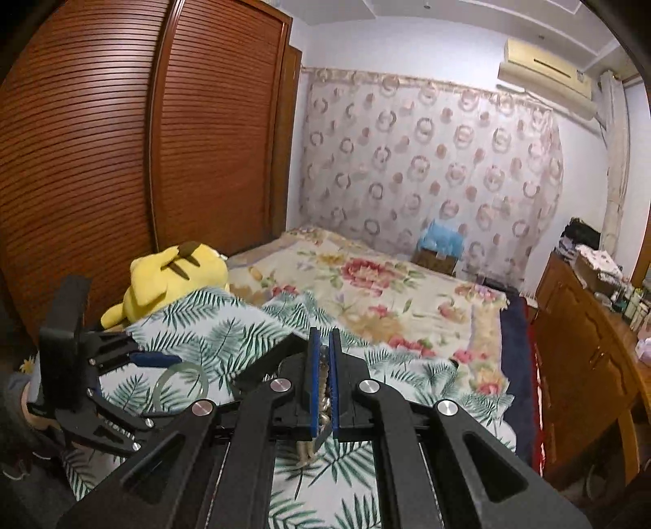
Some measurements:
distance from camera to the spot at pixel <492, 342>	0.8 m
the spot at pixel <331, 162> distance from viewpoint	2.1 m
lens-to-spot at pixel <490, 209> distance	1.6 m
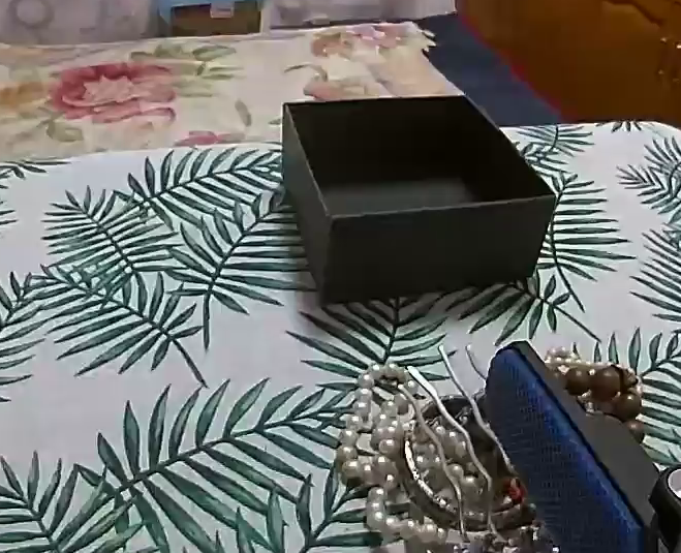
distance from camera to the spot at pixel <496, 329>	0.3 m
the spot at pixel <147, 30> distance from viewpoint	2.0 m
lens-to-spot at pixel <230, 55> distance	1.3 m
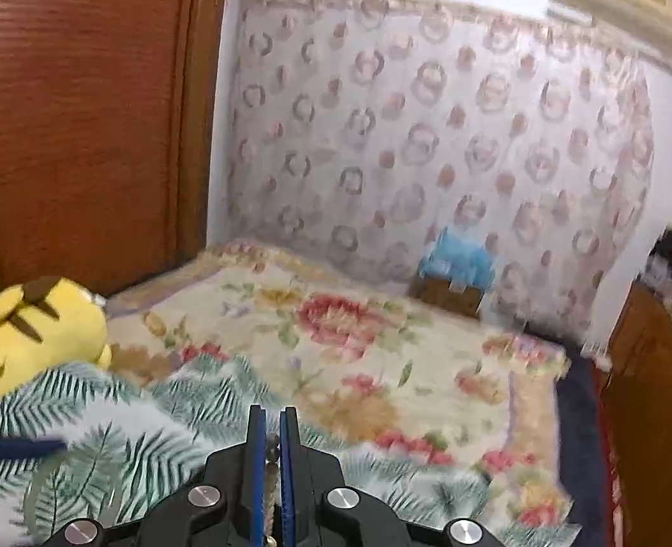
distance from camera to the spot at pixel <604, 246>	1.7 m
the spot at pixel <344, 410> distance from viewpoint	0.8 m
lens-to-spot at pixel <29, 539> distance	0.2 m
